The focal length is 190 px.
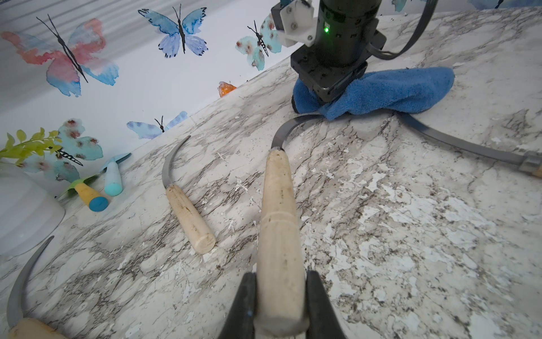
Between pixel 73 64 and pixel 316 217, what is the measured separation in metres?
0.54

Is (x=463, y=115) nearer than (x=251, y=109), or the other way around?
(x=463, y=115)

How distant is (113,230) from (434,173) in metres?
0.42

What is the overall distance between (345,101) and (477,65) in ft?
0.75

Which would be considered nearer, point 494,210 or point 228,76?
point 494,210

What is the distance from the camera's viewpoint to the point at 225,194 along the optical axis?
0.26 m

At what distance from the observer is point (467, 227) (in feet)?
0.51

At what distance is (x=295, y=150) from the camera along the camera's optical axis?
0.28 metres

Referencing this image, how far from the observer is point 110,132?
45.4cm

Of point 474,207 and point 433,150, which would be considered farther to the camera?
point 433,150

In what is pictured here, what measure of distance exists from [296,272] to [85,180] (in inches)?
19.60

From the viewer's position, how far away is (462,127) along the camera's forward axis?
221mm

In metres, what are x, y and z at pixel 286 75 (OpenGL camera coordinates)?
(0.032, 0.224, -0.468)

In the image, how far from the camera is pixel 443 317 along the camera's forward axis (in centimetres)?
12.7

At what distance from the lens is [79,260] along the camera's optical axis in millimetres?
262

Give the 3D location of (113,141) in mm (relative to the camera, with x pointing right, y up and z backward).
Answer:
(-393, 70, -465)

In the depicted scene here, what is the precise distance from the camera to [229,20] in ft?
1.55

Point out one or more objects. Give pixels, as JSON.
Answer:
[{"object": "held sickle", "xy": [277, 211]}]
